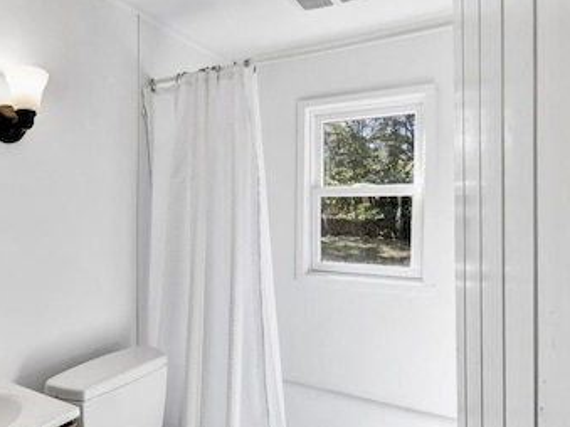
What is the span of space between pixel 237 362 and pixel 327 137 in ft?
5.25

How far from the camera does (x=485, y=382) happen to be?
2.38 ft

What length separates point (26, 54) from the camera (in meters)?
1.42

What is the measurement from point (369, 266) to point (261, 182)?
119 cm

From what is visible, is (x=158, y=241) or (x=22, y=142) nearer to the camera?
(x=22, y=142)

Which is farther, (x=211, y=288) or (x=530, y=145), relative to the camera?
(x=211, y=288)

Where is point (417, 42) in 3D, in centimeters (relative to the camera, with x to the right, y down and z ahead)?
(67, -91, 253)

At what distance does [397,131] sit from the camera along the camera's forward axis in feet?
8.89

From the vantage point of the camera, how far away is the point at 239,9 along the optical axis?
2.10 metres

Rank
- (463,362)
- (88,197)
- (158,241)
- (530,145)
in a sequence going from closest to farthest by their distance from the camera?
(530,145) → (463,362) → (88,197) → (158,241)

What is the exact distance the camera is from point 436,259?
2.55 metres

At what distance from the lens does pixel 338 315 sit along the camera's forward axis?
108 inches

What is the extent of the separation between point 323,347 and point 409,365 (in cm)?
47

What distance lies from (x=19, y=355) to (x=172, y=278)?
2.30ft

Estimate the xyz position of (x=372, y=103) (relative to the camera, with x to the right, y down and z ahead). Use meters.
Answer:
(0.47, -0.63, 2.68)

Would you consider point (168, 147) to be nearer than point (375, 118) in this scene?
Yes

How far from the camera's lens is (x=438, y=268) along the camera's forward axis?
2.55 meters

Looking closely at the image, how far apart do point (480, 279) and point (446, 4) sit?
6.26ft

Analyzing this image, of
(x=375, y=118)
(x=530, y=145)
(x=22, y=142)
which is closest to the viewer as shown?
(x=530, y=145)

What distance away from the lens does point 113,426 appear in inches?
56.9

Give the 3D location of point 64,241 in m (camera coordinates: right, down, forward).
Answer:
(-0.86, 0.11, 1.59)

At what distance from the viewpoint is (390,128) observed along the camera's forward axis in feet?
8.94

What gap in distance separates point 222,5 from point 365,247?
1.60 metres
